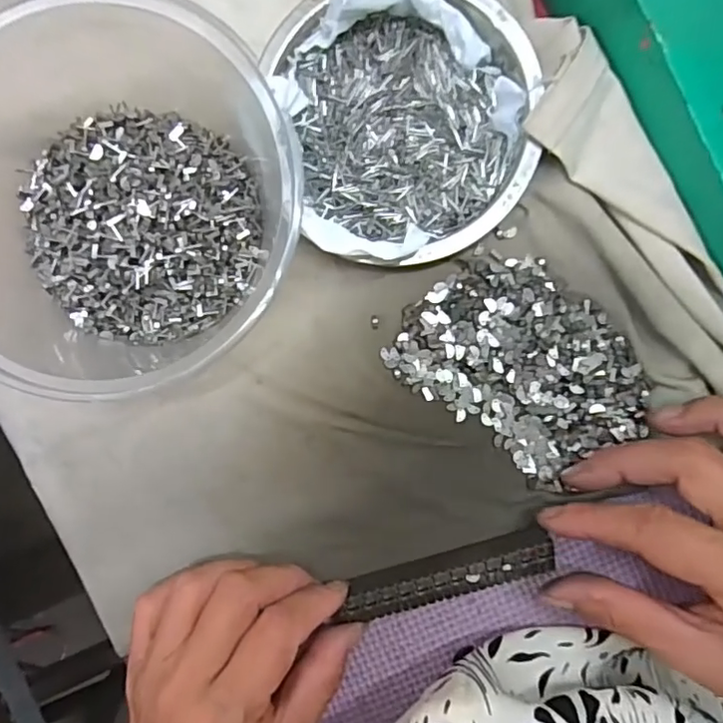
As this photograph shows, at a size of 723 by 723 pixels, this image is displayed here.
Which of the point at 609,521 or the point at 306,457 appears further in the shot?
the point at 306,457

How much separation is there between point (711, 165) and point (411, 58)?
0.426 feet

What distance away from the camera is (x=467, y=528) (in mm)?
267

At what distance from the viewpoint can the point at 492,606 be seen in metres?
0.275

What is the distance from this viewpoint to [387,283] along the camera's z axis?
0.266 metres

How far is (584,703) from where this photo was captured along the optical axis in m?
0.234

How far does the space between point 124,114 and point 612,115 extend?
20.8 centimetres

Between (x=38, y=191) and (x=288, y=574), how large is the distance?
195 millimetres

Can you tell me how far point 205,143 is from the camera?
246 mm

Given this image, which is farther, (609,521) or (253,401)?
(253,401)

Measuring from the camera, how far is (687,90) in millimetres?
231

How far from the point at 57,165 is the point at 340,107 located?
0.126 meters

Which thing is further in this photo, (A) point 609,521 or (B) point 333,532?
(B) point 333,532

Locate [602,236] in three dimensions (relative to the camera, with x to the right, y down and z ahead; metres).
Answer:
(0.103, -0.054, 0.259)

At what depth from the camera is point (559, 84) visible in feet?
0.802

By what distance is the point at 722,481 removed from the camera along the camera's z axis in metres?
0.221

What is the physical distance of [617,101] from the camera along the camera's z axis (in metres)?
0.252

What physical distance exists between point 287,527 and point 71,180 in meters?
0.179

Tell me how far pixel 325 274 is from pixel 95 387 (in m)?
0.118

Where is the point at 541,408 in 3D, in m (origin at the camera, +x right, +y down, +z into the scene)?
(0.080, 0.021, 0.268)

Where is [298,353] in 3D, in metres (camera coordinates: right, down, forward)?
(-0.029, -0.004, 0.262)
